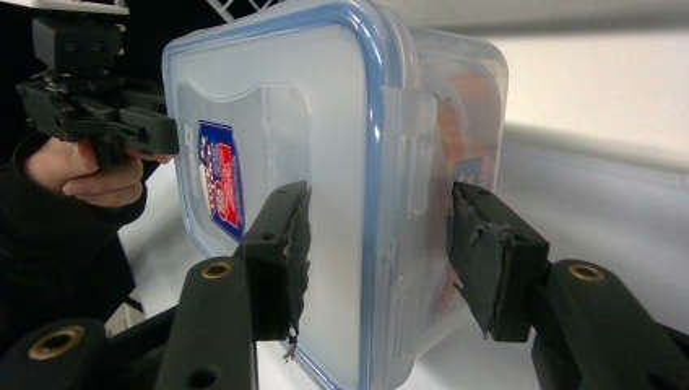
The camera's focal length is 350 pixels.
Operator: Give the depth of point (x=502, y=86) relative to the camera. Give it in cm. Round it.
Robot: Approx. 13 centimetres.
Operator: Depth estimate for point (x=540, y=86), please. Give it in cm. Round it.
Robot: Approx. 21 centimetres.
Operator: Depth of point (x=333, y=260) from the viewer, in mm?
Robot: Approx. 101 millimetres.
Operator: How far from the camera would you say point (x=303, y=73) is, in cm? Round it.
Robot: Approx. 10 centimetres.
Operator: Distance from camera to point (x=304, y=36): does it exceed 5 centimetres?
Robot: Yes.
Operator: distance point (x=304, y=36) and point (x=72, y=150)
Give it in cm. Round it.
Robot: Approx. 24 centimetres.
